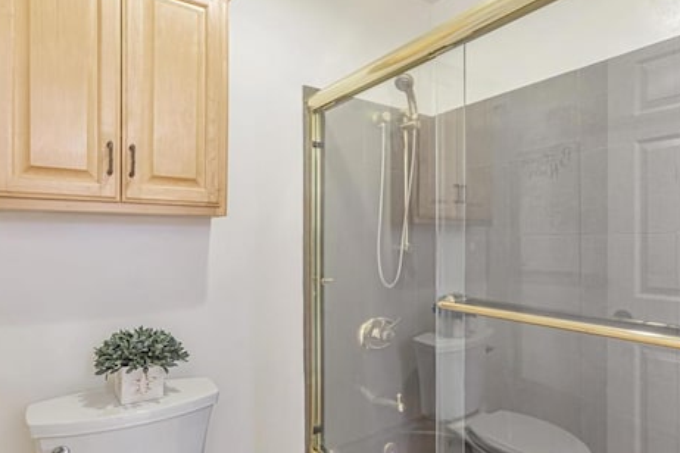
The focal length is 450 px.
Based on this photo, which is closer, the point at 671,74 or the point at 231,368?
the point at 671,74

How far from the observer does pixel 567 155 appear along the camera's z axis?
1.52 metres

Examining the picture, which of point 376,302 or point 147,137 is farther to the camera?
point 376,302

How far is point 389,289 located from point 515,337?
548 mm

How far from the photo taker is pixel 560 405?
4.90ft

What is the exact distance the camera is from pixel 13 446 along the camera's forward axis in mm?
1352

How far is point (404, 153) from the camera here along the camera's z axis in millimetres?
1834

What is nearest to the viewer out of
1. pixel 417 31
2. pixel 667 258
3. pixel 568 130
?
pixel 667 258

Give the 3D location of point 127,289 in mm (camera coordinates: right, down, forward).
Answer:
(-674, 205, 1523)

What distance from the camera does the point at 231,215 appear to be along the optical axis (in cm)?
173

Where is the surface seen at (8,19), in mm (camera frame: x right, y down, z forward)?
(-826, -516, 1262)

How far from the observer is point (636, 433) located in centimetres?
135

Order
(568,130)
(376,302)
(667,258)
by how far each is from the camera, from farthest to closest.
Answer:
(376,302)
(568,130)
(667,258)

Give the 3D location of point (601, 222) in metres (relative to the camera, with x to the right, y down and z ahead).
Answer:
(0.86, -0.01, 1.42)

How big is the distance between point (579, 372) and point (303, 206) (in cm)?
121

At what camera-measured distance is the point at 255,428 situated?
5.74ft

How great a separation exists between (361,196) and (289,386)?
0.83m

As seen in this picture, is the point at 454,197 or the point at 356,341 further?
the point at 356,341

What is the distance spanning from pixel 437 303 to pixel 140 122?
1124mm

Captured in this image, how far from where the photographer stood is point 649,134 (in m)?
1.38

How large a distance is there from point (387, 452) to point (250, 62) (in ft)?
5.39

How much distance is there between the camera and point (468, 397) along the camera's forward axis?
1.57 meters

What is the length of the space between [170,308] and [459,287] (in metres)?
1.00
